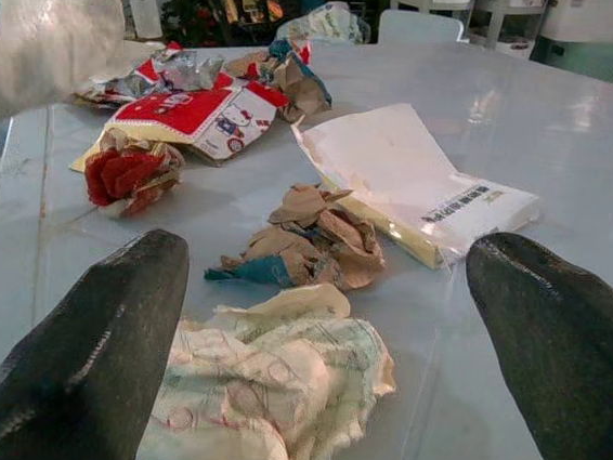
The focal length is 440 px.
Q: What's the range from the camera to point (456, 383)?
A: ~172 mm
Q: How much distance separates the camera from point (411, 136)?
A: ~348 mm
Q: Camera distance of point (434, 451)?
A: ~148 mm
